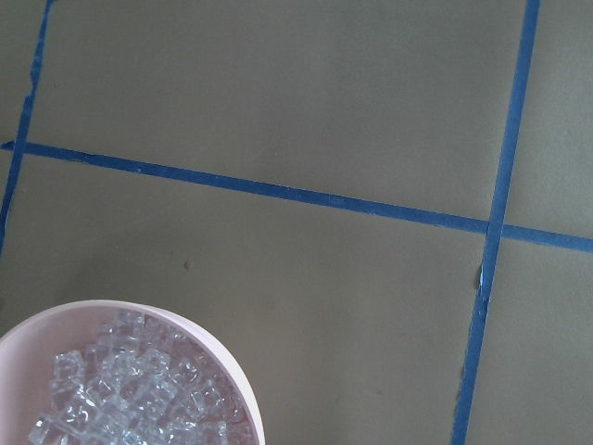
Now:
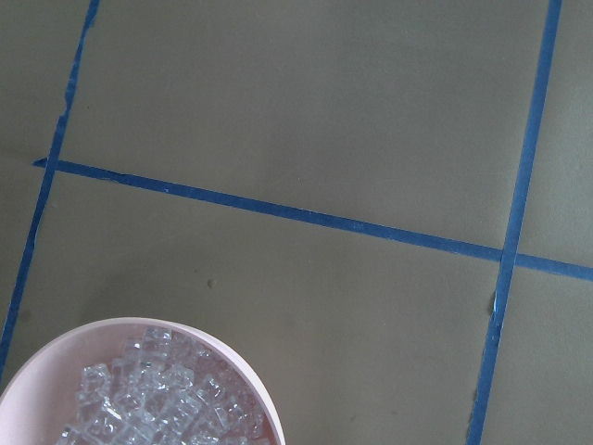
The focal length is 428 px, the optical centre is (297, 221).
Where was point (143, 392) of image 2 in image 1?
[117, 378]
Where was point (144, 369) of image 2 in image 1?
[117, 354]
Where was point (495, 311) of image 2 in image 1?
[481, 285]
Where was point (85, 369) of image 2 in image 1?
[57, 356]
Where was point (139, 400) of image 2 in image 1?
[113, 387]
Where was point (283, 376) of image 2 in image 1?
[265, 359]
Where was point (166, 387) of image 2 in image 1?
[140, 372]
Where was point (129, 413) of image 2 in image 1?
[103, 399]
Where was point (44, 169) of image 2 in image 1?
[11, 152]
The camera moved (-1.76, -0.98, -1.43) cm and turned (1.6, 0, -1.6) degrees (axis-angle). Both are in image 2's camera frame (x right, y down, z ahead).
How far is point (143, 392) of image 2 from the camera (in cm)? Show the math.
Same point in image 1: (117, 378)
Lens distortion: small
Without the rotation = (117, 378) rotated by (-1.6, 0, 1.6) degrees = (111, 387)
Disparity in x = 111 - 143 = -32 px
Pixels from centre = 111 - 297 = -186 px
Depth = (focal length × move right - pixels from centre × move ahead) / disparity = (428 × (-1.76) - (-186) × (-1.43)) / (-32) = (-753.28 - 265.98) / (-32) = -1019.26 / (-32) = 31.9 cm
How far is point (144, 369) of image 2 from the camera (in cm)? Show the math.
Same point in image 1: (117, 354)
Lens distortion: small
Without the rotation = (117, 354) rotated by (-1.6, 0, 1.6) degrees = (112, 362)
Disparity in x = 112 - 144 = -32 px
Pixels from centre = 112 - 297 = -185 px
Depth = (focal length × move right - pixels from centre × move ahead) / disparity = (428 × (-1.76) - (-185) × (-1.43)) / (-32) = (-753.28 - 264.55) / (-32) = -1017.83 / (-32) = 31.8 cm
